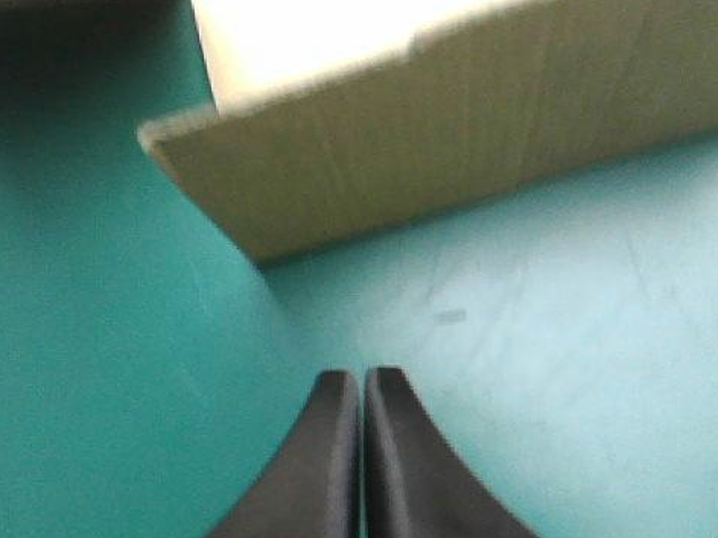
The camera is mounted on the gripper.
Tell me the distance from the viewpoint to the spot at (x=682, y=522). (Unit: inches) It's roughly 9 inches from the lens.
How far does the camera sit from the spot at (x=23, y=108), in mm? That's 277 millimetres.
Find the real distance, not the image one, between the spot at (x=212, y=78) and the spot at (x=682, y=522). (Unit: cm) I get 21 centimetres.
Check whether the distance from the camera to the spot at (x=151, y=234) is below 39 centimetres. Yes
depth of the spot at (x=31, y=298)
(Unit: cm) It's about 26 centimetres away.
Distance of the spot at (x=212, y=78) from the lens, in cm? The depth is 27 centimetres.
